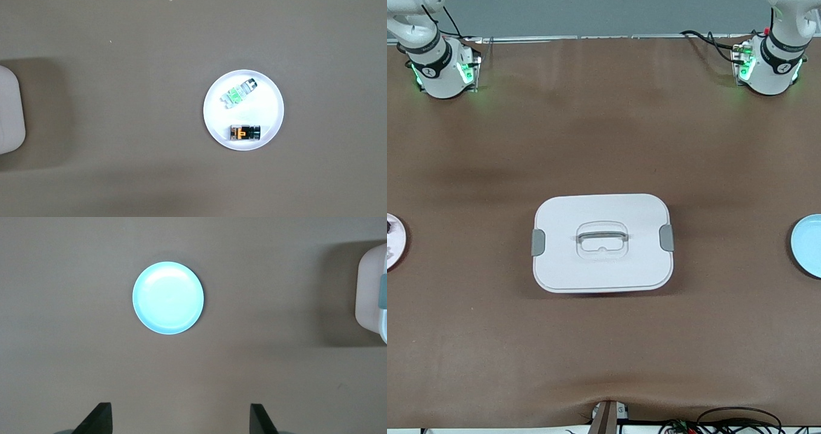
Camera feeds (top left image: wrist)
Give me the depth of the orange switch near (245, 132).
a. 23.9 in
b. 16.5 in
a
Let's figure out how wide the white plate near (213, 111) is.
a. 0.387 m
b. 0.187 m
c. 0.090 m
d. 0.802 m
b
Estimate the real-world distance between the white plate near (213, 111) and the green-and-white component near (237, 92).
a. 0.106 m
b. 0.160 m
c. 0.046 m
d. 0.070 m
d
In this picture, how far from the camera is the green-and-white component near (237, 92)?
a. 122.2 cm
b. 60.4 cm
b
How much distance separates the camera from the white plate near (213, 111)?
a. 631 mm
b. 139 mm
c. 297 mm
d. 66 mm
a
